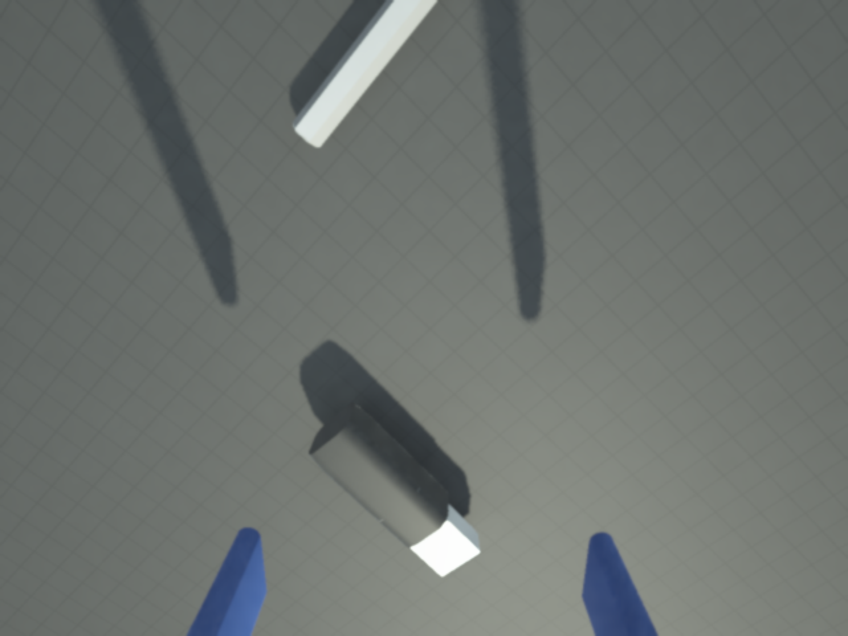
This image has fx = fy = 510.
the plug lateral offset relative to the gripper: Left by 0.8 cm.
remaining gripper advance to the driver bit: 3.1 cm.
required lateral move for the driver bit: Left.
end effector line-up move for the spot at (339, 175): Left by 2.1 cm / up by 8.1 cm.
